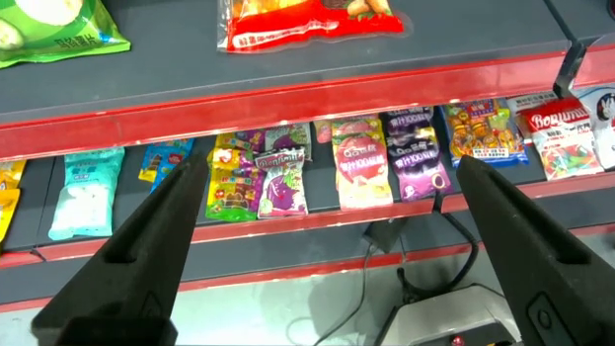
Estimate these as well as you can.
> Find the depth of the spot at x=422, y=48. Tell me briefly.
Looking through the camera, the spot at x=422, y=48 is about 316 millimeters away.
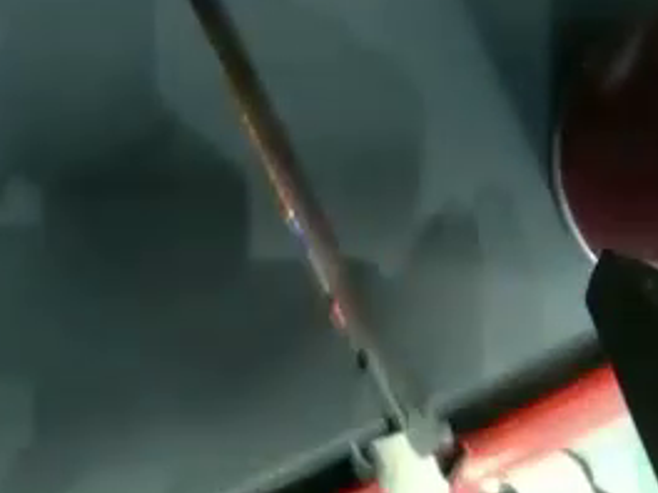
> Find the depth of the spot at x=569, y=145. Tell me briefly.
Looking through the camera, the spot at x=569, y=145 is about 178 millimeters away.
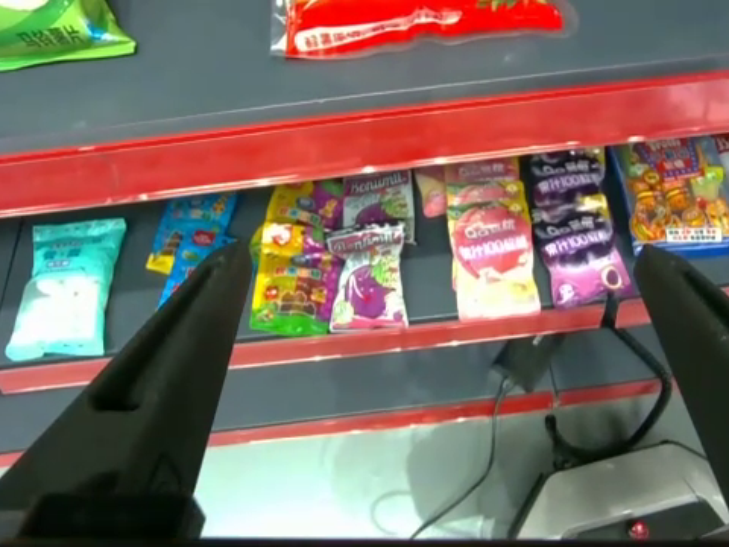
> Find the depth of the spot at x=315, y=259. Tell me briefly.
Looking through the camera, the spot at x=315, y=259 is about 732 millimeters away.
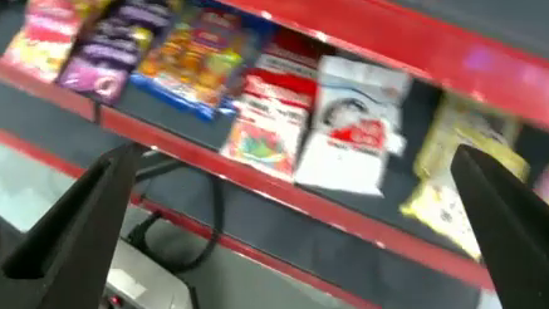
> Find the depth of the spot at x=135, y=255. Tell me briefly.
Looking through the camera, the spot at x=135, y=255 is about 910 millimeters away.
